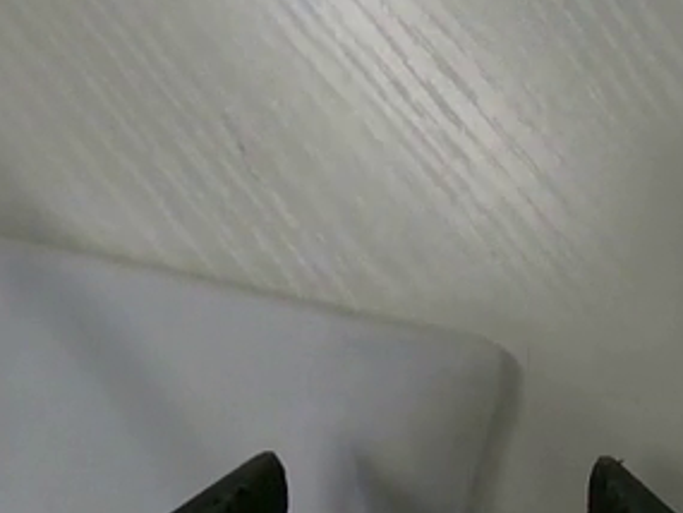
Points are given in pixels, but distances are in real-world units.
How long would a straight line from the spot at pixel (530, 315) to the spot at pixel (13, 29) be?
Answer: About 11.0cm
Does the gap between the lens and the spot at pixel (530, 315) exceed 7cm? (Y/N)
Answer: Y
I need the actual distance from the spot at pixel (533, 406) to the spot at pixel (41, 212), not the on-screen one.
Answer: About 10.0cm
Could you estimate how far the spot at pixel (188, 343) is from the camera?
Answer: About 18.1cm
